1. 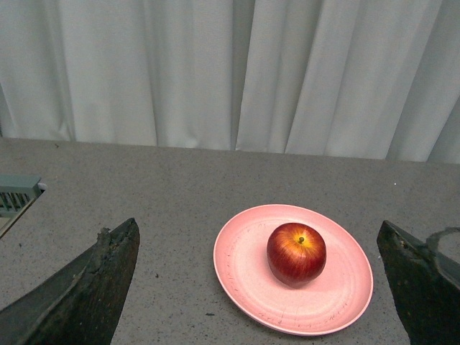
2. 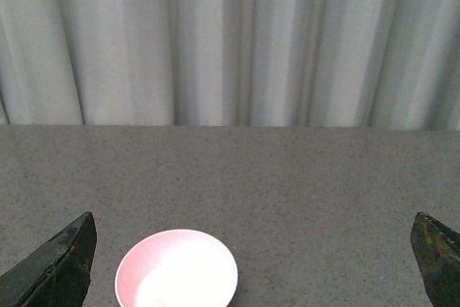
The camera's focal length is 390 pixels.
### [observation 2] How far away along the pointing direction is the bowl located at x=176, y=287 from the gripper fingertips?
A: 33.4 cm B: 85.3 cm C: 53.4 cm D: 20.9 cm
D: 20.9 cm

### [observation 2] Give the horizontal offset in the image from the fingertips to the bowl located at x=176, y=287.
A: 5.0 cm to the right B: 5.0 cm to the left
B: 5.0 cm to the left

